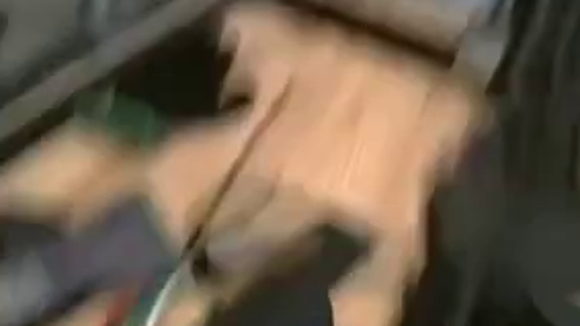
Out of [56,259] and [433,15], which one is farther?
[433,15]

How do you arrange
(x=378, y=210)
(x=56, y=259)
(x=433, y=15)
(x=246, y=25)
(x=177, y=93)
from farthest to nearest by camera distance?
(x=433, y=15)
(x=246, y=25)
(x=177, y=93)
(x=378, y=210)
(x=56, y=259)

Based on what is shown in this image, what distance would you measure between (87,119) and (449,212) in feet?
1.49

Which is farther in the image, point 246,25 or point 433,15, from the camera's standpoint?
point 433,15

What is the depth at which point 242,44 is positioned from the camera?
2.545ft

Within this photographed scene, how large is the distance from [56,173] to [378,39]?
1.479 ft

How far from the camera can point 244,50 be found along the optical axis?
0.77 m

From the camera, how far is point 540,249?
0.697ft

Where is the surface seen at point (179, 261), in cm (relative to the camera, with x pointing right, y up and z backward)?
(-8.0, -7.3, -50.2)

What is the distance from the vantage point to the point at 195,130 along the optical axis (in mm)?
634

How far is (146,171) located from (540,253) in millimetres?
418

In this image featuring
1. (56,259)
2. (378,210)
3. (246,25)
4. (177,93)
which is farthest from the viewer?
(246,25)

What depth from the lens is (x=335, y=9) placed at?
871mm

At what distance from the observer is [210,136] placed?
62.9 cm

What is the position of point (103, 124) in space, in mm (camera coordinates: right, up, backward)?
(-160, 33, -608)

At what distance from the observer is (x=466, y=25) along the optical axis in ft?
3.01

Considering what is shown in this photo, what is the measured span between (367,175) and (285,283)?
6.55 inches

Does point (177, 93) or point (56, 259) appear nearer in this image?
point (56, 259)

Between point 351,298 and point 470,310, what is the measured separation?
0.30m

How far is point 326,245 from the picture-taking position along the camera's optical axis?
54.2 cm

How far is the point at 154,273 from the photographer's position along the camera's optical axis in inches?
18.31

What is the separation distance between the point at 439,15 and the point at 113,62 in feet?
1.55

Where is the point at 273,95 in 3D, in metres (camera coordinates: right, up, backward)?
(-0.015, 0.070, -0.706)
